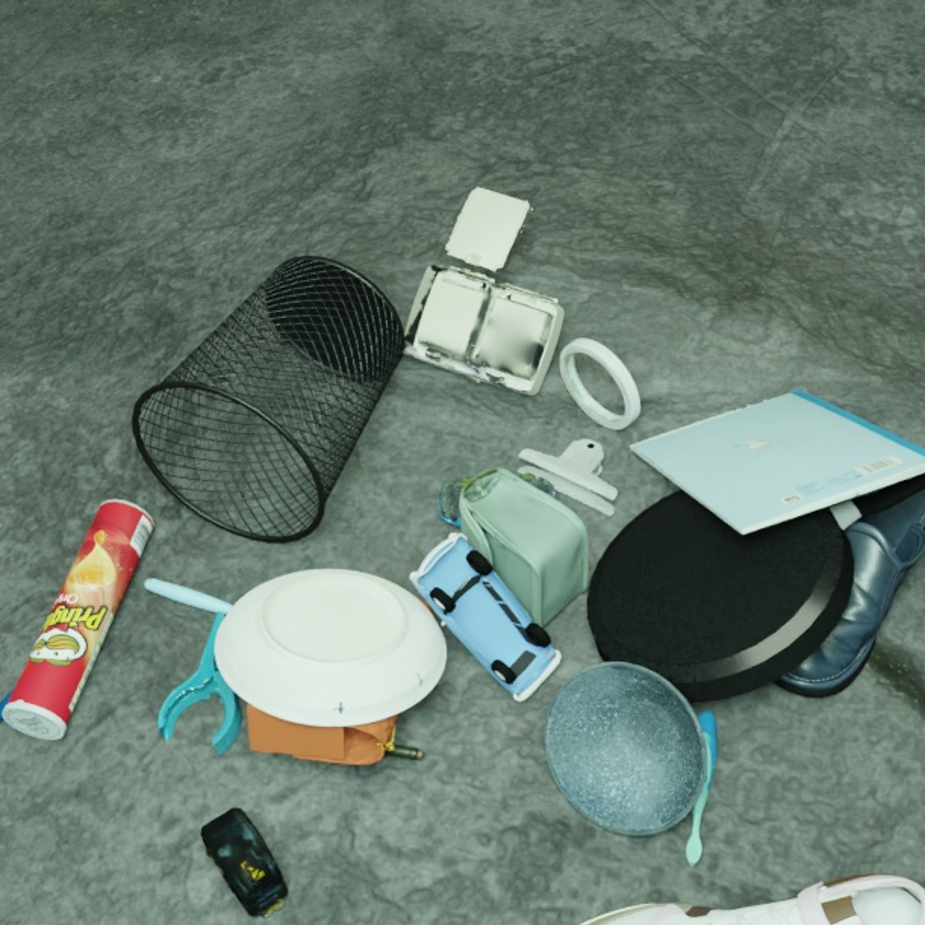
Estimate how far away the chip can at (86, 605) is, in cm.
118.8
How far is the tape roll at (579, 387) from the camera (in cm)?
128.8
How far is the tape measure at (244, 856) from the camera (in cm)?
104.7
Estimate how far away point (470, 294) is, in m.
1.324
